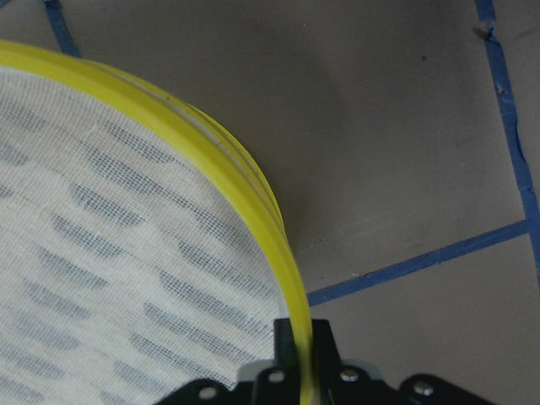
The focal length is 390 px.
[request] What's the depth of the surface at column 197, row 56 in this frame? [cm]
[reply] roughly 23.5 cm
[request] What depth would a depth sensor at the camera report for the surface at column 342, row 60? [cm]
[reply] roughly 23.8 cm
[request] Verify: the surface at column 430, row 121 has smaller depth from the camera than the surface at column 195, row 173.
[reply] no
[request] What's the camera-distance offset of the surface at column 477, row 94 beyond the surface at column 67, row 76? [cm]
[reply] roughly 13.0 cm
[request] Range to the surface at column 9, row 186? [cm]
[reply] roughly 15.3 cm
